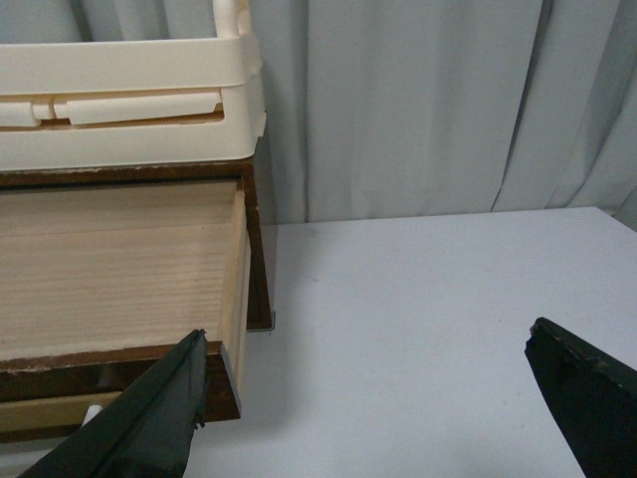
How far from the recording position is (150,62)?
0.324m

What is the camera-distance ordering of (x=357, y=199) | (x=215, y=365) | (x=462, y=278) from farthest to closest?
(x=357, y=199) > (x=462, y=278) > (x=215, y=365)

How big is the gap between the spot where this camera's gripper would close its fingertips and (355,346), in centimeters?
38.1

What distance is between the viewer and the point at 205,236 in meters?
0.401

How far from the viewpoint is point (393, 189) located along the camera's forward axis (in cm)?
68.2

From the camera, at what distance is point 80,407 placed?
0.235m

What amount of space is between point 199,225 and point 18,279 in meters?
0.164

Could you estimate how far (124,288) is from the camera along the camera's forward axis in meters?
0.342

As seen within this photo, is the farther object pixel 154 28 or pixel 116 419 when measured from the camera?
pixel 154 28

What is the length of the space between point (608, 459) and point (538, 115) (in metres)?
0.658

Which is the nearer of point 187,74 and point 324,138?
point 187,74

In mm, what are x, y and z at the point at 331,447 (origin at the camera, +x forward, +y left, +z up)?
(358, -12, -185)

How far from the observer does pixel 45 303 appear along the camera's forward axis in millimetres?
328

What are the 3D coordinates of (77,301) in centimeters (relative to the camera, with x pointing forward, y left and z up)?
(33.0, 20.3, -4.8)

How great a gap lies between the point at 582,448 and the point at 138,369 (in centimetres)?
21.1

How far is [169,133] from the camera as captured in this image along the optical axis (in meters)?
0.350

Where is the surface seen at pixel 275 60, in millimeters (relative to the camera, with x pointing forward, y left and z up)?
(557, 62, 259)

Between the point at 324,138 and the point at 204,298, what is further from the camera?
the point at 324,138

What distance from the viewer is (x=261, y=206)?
1.350 ft

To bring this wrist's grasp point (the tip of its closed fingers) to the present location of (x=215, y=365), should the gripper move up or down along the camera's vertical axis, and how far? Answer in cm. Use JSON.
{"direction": "down", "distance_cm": 4.8}

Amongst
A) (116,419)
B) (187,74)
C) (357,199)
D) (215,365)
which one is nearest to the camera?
(116,419)

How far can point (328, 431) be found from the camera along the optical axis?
0.372 metres

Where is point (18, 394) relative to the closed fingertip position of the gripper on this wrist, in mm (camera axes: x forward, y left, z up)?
(124, 179, -64)

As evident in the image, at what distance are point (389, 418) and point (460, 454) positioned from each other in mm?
68

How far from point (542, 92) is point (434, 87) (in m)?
0.169

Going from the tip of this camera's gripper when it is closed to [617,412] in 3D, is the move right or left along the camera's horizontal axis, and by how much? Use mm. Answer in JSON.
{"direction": "right", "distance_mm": 48}
